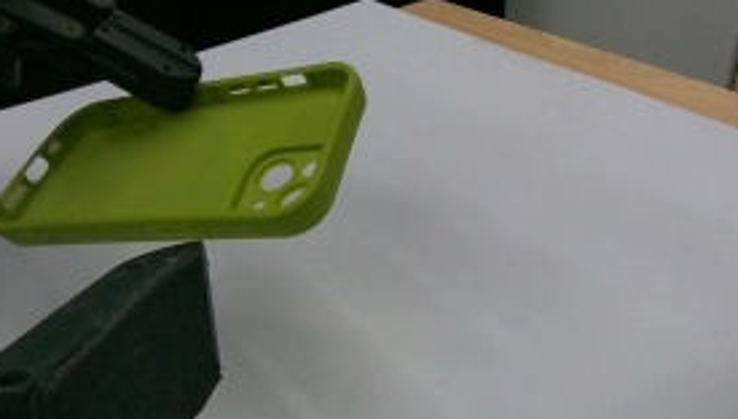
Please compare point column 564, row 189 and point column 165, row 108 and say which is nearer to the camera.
Point column 165, row 108
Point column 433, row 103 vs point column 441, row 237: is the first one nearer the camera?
Nope
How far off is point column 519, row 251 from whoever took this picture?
318 mm
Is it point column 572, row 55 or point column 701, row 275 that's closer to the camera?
Point column 701, row 275
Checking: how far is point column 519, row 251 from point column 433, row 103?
194 mm
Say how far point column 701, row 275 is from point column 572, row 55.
343 mm
